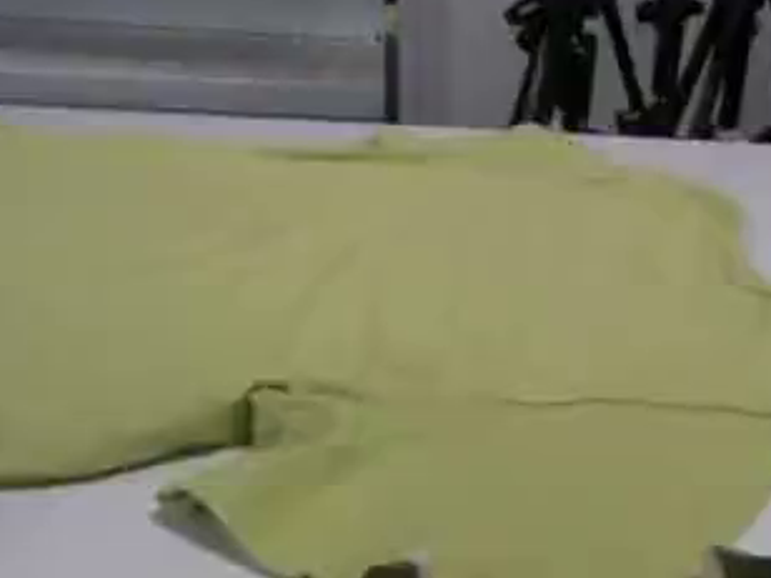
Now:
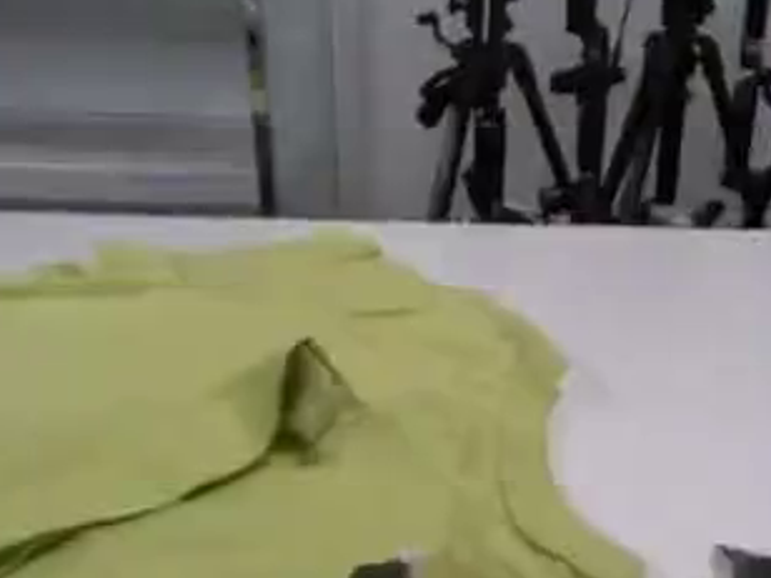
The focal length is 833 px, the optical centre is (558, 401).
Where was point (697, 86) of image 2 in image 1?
[764, 17]
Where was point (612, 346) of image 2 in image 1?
[756, 225]
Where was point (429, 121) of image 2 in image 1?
[526, 45]
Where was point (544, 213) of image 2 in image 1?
[621, 134]
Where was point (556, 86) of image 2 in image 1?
[641, 15]
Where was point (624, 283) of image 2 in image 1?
[749, 183]
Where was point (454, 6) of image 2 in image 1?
out of view
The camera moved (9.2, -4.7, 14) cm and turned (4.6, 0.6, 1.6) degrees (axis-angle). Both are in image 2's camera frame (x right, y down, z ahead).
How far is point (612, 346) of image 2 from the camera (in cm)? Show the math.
Same point in image 1: (756, 225)
Lens distortion: small
With the camera's turn undone = (756, 225) rotated by (-4.6, -0.6, -1.6) degrees = (740, 289)
Parallax in x = 740 − 612 = 128 px
Pixels from centre = 740 − 558 = 182 px
Depth = (focal length × move right − pixels from centre × move ahead) ÷ parallax = (833 × 9.2 − 182 × 14) ÷ 128 = (7663.6 − 2548) ÷ 128 = 5115.6 ÷ 128 = 40.0 cm
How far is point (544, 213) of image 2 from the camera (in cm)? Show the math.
Same point in image 1: (621, 134)
Lens distortion: small
With the camera's turn undone = (621, 134) rotated by (-4.6, -0.6, -1.6) degrees = (605, 205)
Parallax in x = 605 − 544 = 61 px
Pixels from centre = 605 − 558 = 47 px
Depth = (focal length × move right − pixels from centre × move ahead) ÷ parallax = (833 × 9.2 − 47 × 14) ÷ 61 = (7663.6 − 658) ÷ 61 = 7005.6 ÷ 61 = 114.8 cm
